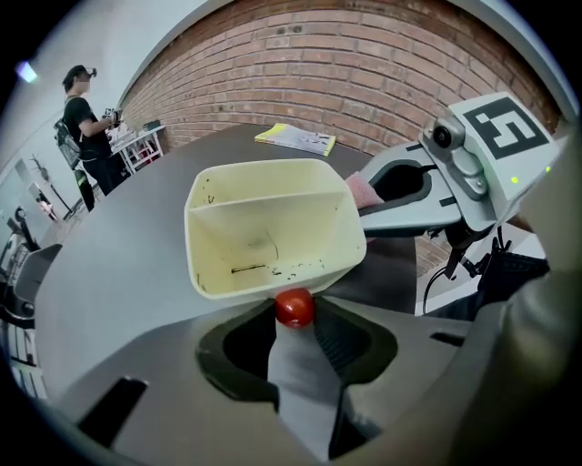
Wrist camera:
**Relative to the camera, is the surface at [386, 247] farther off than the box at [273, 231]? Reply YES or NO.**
YES

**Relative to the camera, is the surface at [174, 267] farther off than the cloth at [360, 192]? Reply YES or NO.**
YES

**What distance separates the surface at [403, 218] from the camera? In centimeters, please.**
9.0 centimeters

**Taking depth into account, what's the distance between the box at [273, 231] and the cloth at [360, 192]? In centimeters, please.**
8.1 centimeters

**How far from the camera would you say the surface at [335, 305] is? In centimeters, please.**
7.9 centimeters

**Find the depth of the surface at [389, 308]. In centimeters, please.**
14.3 centimeters

